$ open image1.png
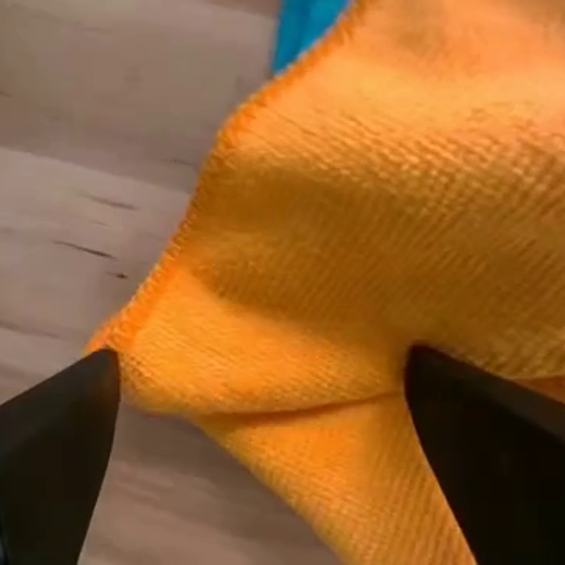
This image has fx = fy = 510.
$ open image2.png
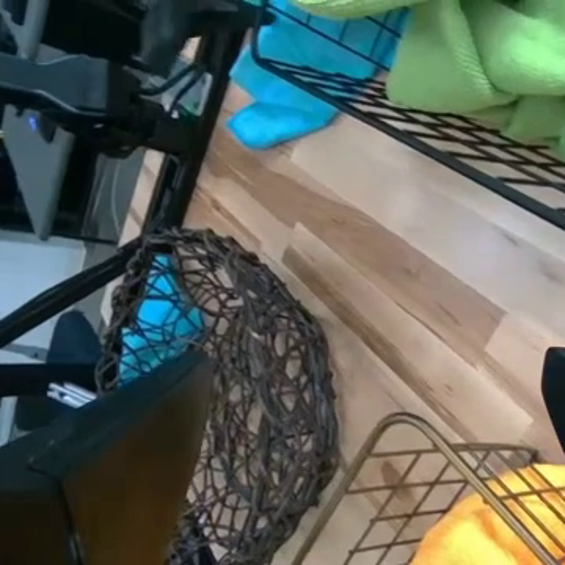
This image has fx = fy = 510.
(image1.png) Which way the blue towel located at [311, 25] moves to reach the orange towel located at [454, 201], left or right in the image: right.
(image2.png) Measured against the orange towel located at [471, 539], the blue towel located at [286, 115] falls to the left in the image.
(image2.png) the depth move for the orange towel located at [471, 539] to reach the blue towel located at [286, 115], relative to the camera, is farther
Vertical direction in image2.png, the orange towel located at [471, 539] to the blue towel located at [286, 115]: up.
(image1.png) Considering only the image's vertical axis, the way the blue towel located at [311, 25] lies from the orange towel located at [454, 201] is up.
